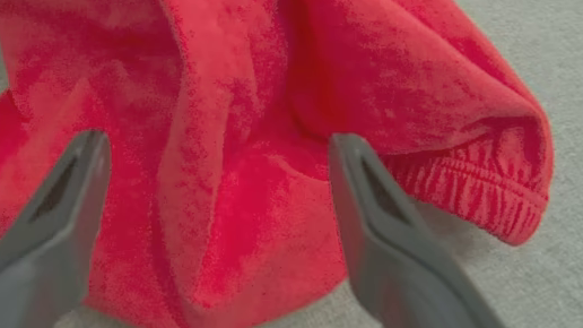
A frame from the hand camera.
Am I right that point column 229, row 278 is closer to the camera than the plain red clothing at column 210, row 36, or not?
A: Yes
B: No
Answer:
B
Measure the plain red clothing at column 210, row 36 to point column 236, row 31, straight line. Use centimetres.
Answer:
1.0 cm
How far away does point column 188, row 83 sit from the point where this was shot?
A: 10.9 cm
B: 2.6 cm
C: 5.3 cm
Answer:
A
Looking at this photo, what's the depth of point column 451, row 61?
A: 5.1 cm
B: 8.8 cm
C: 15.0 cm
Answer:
C
